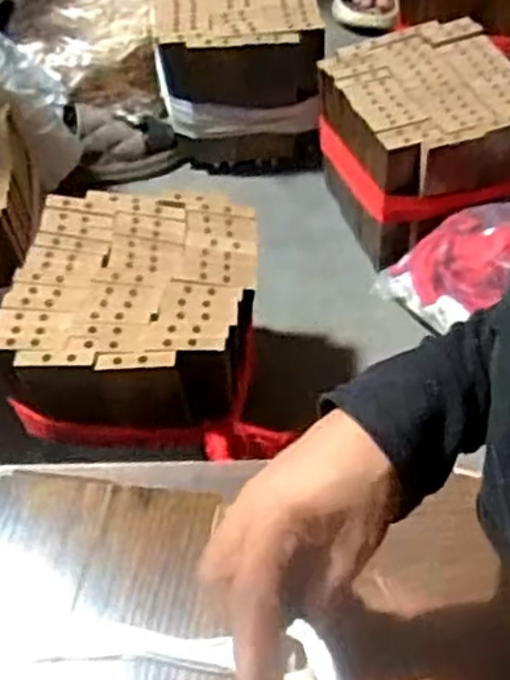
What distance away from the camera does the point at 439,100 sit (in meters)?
0.873

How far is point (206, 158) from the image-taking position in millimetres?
1096

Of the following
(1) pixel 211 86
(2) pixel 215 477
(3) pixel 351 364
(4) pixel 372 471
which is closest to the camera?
(4) pixel 372 471

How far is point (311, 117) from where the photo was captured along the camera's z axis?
40.85 inches

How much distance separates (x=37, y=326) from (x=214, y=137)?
46.8 cm

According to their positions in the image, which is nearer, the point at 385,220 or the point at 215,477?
the point at 215,477

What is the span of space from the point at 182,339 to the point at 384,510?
0.322 meters

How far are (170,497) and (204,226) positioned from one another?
0.358 meters

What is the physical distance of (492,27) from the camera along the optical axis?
105.7 cm

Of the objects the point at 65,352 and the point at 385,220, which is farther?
the point at 385,220

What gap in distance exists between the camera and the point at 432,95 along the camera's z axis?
0.885m

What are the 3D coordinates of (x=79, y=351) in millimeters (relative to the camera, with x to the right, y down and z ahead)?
(-141, 10, 663)

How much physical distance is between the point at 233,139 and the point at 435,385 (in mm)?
745

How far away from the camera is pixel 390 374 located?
40.9 cm

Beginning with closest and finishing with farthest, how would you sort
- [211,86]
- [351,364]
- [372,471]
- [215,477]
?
[372,471]
[215,477]
[351,364]
[211,86]

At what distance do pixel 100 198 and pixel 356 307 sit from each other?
31.2cm

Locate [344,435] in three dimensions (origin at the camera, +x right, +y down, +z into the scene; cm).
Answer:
(4.3, 4.6, 38.1)

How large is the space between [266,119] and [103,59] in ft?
0.848

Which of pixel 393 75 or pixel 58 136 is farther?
pixel 58 136

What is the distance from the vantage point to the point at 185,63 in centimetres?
97.8

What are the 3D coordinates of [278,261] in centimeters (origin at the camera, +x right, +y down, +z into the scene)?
(3.0, -9.2, 96.4)

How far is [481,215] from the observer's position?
0.866 metres

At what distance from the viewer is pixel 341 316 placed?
0.913 m
